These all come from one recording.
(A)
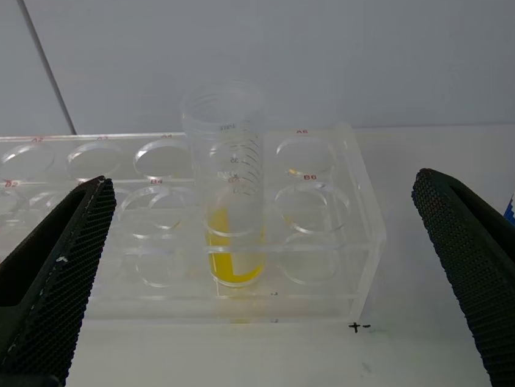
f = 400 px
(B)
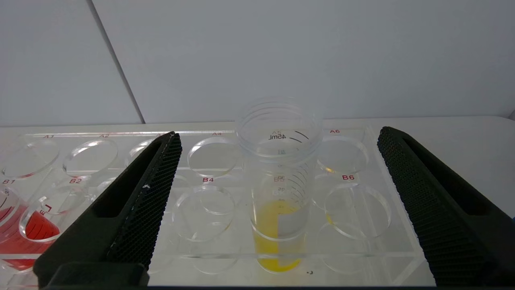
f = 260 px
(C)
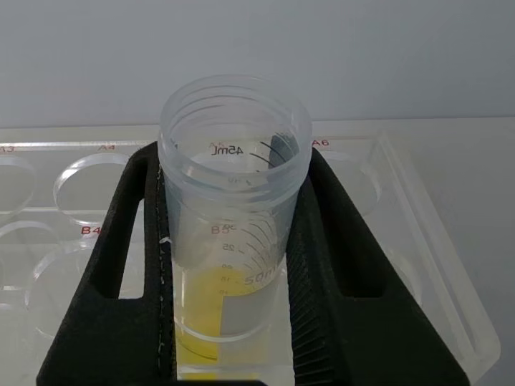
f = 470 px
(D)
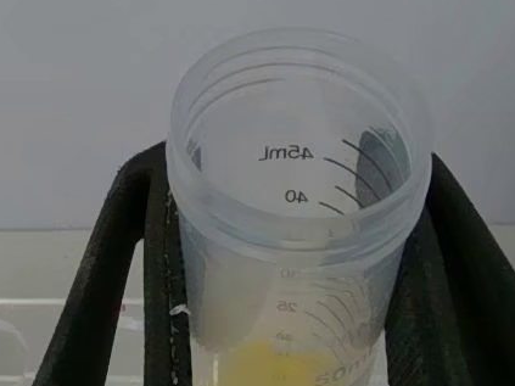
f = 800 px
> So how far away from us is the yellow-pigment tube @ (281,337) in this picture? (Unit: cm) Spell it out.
Eleven centimetres
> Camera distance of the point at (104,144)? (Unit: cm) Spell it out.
Thirty-one centimetres
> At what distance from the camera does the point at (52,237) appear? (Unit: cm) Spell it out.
Thirty-three centimetres
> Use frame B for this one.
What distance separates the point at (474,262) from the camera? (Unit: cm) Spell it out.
Seven centimetres
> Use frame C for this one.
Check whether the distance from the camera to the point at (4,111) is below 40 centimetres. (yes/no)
Yes
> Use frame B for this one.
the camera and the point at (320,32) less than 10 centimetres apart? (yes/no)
No
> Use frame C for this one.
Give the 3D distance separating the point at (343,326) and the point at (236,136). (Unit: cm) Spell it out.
Seven centimetres
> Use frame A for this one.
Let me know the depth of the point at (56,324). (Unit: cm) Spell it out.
Eight centimetres
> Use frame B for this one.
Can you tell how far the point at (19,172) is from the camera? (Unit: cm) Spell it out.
Twenty-four centimetres
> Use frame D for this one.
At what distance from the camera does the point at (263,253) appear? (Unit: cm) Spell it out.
Ten centimetres
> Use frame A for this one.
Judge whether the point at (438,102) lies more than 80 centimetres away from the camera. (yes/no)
No
